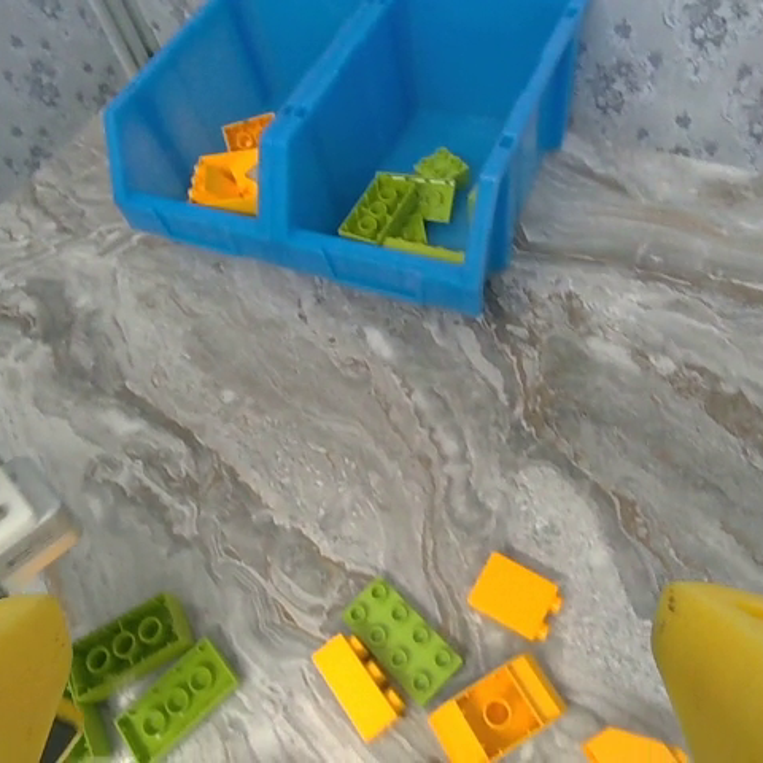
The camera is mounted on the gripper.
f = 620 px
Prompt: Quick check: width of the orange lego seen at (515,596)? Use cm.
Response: It measures about 3.9 cm.

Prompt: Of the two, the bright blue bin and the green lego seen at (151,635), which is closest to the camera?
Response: The green lego sits closer.

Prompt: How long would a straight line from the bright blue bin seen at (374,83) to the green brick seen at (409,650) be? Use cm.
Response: The distance is about 40.6 cm.

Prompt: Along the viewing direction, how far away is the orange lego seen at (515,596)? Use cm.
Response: The camera is 32.5 cm from the orange lego seen at (515,596).

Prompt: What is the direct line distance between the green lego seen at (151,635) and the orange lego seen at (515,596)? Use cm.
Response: They're about 20.4 cm apart.

